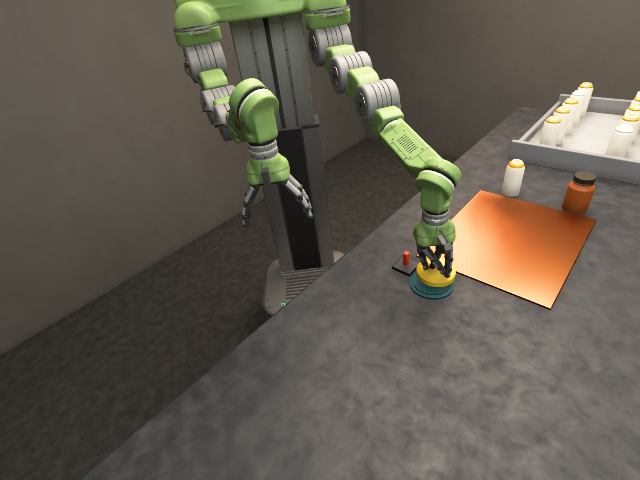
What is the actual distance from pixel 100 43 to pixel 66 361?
163.7cm

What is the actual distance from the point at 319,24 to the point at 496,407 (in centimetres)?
108.3

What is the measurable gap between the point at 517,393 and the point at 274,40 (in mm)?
1258

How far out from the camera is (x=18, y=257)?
1925mm

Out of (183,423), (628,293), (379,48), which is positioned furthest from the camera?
(379,48)

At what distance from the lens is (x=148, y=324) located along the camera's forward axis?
2.075m

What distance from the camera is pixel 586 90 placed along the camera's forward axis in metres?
1.670

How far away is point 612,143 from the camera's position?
1.311 meters

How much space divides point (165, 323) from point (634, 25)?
10.396ft

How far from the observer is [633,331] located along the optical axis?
0.819 m

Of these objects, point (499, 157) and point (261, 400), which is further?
point (499, 157)

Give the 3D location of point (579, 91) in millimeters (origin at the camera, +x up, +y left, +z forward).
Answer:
(641, -1120, 1606)

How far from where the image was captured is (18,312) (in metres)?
2.008

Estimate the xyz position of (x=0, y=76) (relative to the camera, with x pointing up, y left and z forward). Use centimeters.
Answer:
(72.4, 141.5, 164.8)

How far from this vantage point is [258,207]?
117.15 inches

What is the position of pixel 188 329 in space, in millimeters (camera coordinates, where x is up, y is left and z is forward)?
(-484, 711, 2013)

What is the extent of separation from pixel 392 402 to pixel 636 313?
612mm

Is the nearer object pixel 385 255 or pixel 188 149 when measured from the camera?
pixel 385 255

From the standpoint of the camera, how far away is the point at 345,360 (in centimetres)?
84.0

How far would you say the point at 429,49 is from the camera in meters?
2.985

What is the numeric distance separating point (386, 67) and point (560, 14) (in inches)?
52.99

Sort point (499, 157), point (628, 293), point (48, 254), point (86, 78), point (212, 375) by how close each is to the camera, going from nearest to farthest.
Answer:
point (212, 375), point (628, 293), point (499, 157), point (86, 78), point (48, 254)

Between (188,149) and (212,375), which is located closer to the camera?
(212,375)
